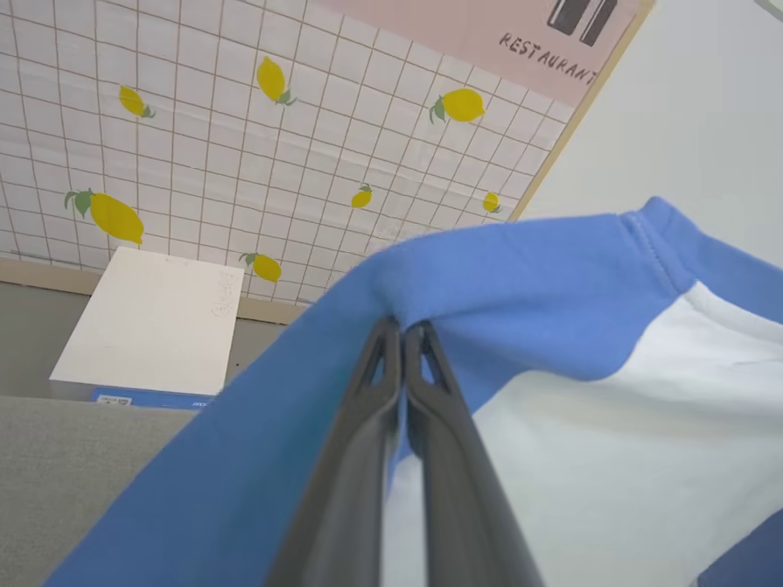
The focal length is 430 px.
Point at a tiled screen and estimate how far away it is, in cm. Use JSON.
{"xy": [88, 115], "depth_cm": 58.6}
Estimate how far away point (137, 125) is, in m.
0.606
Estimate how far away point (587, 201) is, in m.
0.991
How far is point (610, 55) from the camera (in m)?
0.618
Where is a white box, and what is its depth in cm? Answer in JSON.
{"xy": [150, 320], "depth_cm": 65.7}
